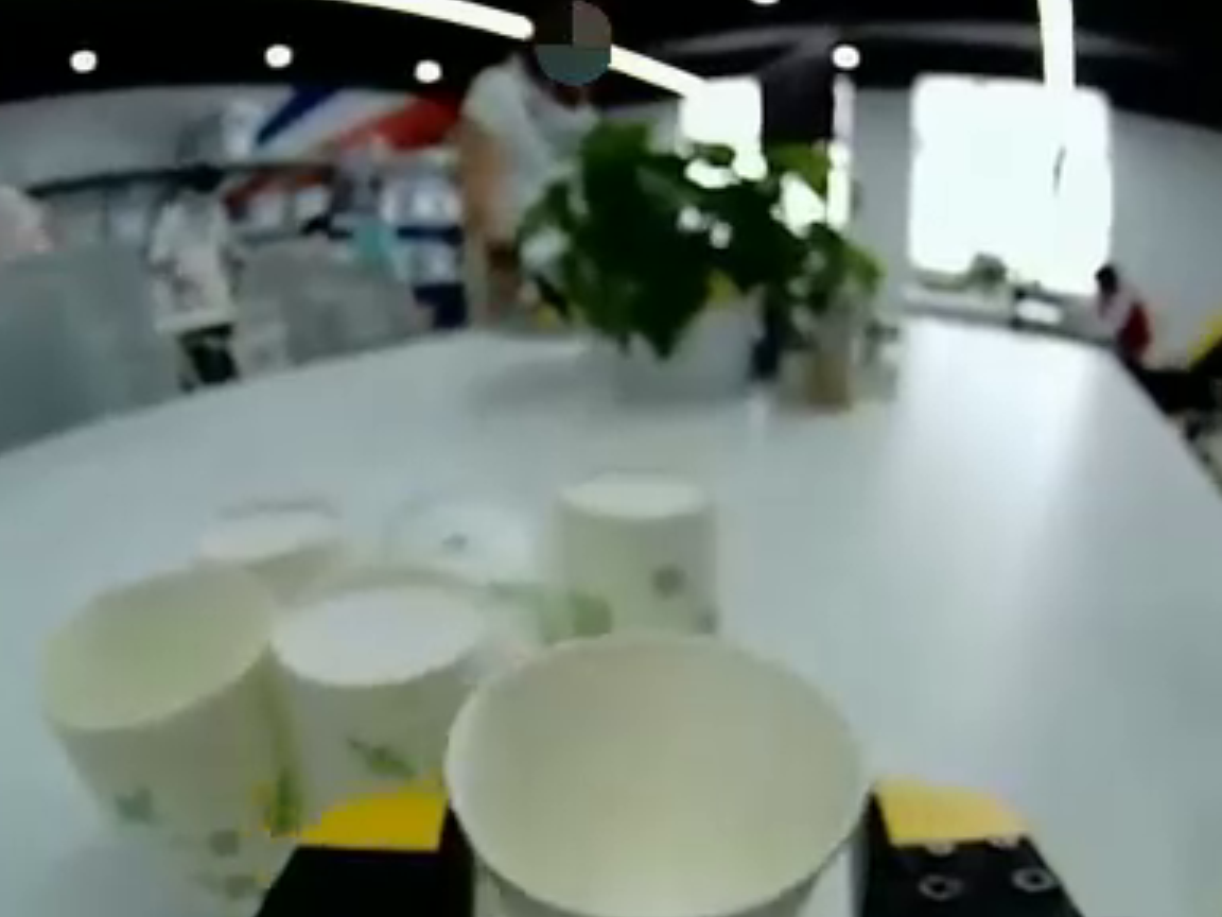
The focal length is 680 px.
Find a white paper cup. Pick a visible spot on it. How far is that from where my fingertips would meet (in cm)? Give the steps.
Where the fingertips would meet: pixel (633, 761), depth ≈ 12.4 cm
White paper cup: pixel (634, 536), depth ≈ 20.3 cm
Forward = object depth - fingertip depth = 20.3 - 12.4 = 7.9 cm
Right of the fingertips ≈ -0.1 cm
Down from the fingertips ≈ -3.9 cm
Total distance = sqrt(forward^2 + right^2 + down^2) = sqrt(7.9^2 + (-0.1)^2 + (-3.9)^2) = 8.8 cm
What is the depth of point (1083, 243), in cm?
399.1
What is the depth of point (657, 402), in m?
0.703
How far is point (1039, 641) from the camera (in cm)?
28.0
